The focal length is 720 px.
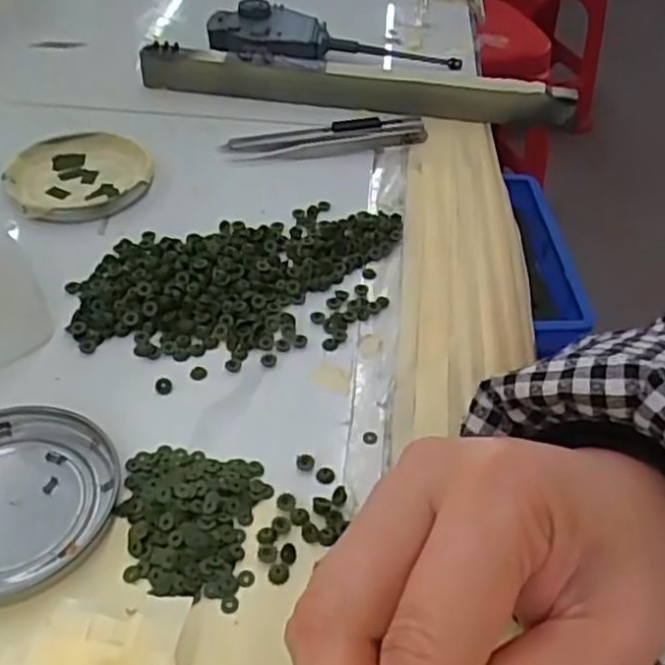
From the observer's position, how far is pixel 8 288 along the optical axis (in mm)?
304

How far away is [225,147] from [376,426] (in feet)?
0.768

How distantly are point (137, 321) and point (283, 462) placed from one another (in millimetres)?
104

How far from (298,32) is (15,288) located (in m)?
0.320

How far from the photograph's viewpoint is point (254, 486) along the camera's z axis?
0.920ft

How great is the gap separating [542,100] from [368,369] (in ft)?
0.830

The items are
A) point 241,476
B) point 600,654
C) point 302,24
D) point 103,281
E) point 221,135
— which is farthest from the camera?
point 302,24

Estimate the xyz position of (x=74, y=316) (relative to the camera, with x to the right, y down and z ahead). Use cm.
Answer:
(-12.0, -0.8, 34.1)

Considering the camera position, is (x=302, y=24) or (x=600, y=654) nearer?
(x=600, y=654)

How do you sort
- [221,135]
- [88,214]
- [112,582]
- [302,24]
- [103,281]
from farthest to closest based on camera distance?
[302,24] > [221,135] > [88,214] > [103,281] > [112,582]

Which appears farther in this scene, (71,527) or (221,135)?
(221,135)

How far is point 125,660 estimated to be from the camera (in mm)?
203

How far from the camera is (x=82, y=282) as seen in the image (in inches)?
14.28

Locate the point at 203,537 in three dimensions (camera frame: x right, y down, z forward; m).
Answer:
(-0.046, 0.073, 0.260)

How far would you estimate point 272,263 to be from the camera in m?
0.370

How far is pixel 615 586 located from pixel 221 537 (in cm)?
14.4

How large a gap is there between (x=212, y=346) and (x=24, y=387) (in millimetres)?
81

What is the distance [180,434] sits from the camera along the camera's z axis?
11.77 inches

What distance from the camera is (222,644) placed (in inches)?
9.46

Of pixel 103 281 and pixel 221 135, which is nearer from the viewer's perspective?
pixel 103 281

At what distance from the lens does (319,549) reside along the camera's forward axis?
0.263m

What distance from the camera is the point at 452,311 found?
0.347 metres

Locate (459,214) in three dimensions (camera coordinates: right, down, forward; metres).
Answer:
(0.073, -0.068, 0.409)
